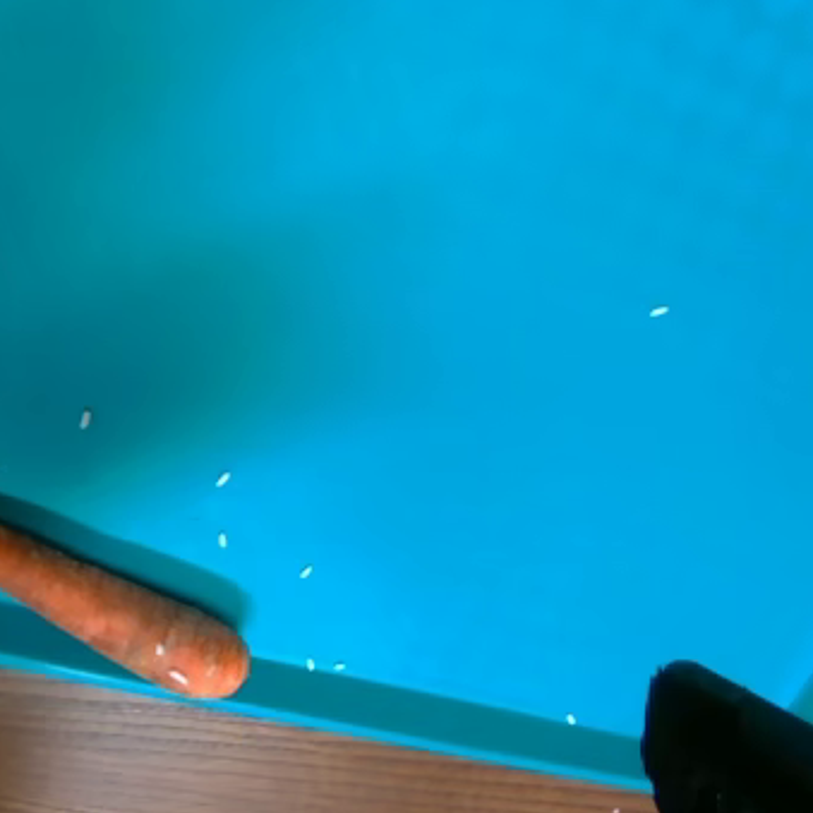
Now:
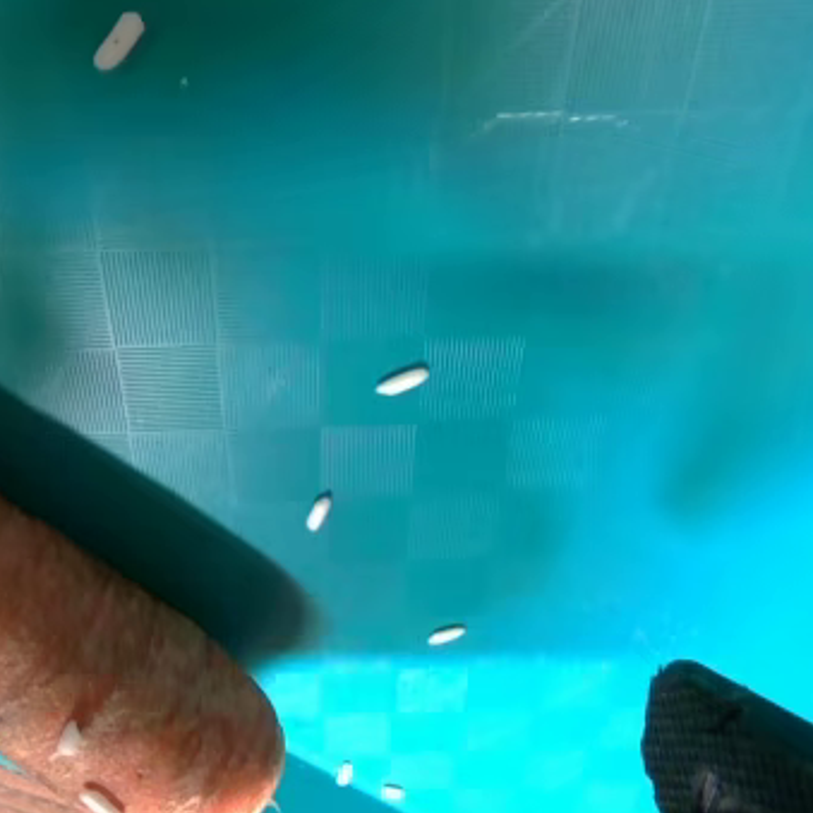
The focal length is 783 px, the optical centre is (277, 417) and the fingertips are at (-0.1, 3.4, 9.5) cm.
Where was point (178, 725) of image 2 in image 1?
[198, 640]
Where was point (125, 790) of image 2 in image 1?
[186, 667]
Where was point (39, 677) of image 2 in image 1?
[142, 629]
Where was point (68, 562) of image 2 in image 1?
[141, 590]
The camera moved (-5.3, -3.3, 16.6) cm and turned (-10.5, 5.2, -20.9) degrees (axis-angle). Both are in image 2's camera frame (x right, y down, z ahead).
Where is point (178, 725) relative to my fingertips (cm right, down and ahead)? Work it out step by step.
In image 1: (198, 640)
Lens distortion: small
Corrected for the turn = (198, 640) rotated by (10.5, -5.2, 20.9) degrees = (82, 442)
Parallax in y = 442 - 725 = -283 px
Pixels from centre = 442 - 417 = 25 px
Depth = (focal length * move down - pixels from centre * move ahead) / parallax = (783 * (-3.3) - 25 * 16.6) / (-283) = (-2583.9 - 415) / (-283) = -2998.9 / (-283) = 10.6 cm
Right of the camera = (x - centre x) * depth / focal length = (178 - 277) * 10.6 / 783 = -1.3 cm
Down from the camera = (y - centre y) * depth / focal length = (725 - 417) * 10.6 / 783 = 4.2 cm
Offset = (right, down, depth) - fingertips = (-1.3, 4.2, 10.6) - (-0.1, 3.4, 9.5) = (-1.2, 0.8, 1.1) cm
Between the fingers? maybe
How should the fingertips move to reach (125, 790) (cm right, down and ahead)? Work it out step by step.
In image 1: (186, 667)
Lens distortion: small
Corrected for the turn = (186, 667) rotated by (10.5, -5.2, 20.9) degrees = (62, 462)
Parallax in y = 462 - 790 = -328 px
Pixels from centre = 462 - 417 = 45 px
Depth = (focal length * move down - pixels from centre * move ahead) / parallax = (783 * (-3.3) - 45 * 16.6) / (-328) = (-2583.9 - 747) / (-328) = -3330.9 / (-328) = 10.2 cm
Right of the camera = (x - centre x) * depth / focal length = (125 - 277) * 10.2 / 783 = -2.0 cm
Down from the camera = (y - centre y) * depth / focal length = (790 - 417) * 10.2 / 783 = 4.9 cm
Offset = (right, down, depth) - fingertips = (-2.0, 4.9, 10.2) - (-0.1, 3.4, 9.5) = (-1.9, 1.5, 0.7) cm
Between the fingers? maybe
